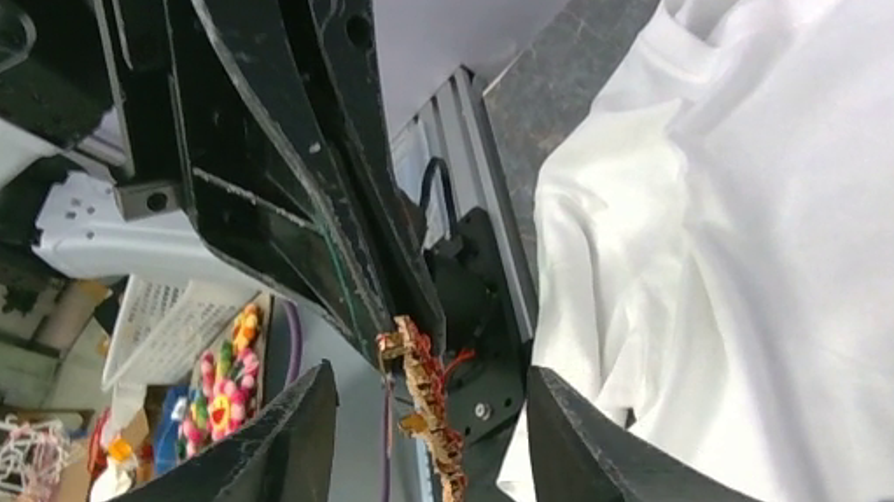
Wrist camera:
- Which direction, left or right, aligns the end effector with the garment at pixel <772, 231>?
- right
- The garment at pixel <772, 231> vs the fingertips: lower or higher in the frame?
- higher
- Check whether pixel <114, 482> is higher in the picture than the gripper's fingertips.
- no
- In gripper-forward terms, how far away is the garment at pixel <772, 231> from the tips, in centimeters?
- 16.6 cm
